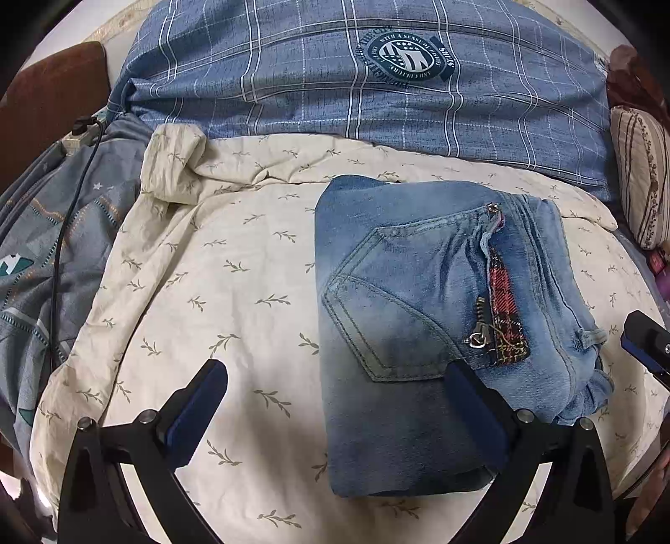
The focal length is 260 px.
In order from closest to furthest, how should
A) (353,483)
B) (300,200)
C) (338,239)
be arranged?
(353,483) < (338,239) < (300,200)

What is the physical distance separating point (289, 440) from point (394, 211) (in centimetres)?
16.6

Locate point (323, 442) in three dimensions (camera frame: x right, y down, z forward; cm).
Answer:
(-0.6, 9.2, 13.2)

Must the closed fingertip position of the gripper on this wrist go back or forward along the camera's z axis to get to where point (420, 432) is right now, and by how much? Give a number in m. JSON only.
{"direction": "back", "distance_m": 0.030}

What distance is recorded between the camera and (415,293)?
14.1cm

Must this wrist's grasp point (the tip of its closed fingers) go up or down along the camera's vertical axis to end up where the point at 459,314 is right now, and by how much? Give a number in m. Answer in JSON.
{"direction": "up", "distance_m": 0.021}

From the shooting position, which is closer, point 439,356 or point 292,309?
point 439,356

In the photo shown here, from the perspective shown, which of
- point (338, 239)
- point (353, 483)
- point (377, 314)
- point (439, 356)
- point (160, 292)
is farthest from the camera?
point (160, 292)

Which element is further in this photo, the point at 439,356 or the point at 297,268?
the point at 297,268

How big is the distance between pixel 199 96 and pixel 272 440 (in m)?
0.43

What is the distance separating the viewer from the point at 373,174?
300mm

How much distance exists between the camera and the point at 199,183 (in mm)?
276

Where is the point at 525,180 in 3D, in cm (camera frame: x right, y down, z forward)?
(30.7, -17.2, 30.1)

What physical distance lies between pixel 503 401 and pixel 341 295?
0.347 feet

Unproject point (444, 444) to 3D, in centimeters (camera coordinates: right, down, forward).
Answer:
(5.0, 7.1, 9.3)

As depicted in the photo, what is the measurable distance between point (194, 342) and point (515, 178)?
465 millimetres

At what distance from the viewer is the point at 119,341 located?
0.525 ft

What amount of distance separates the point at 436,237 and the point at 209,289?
180mm

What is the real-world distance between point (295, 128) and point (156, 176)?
0.21m

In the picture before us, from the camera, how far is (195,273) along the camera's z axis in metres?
0.21

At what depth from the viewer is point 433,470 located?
8.7cm

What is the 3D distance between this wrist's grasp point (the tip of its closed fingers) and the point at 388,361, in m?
0.03

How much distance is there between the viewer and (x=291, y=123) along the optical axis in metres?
0.32

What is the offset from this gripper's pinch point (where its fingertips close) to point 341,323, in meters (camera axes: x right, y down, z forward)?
(0.004, -0.014, 0.014)

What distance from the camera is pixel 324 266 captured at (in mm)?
168

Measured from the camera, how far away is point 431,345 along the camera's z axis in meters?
0.12

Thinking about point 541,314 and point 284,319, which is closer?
point 541,314
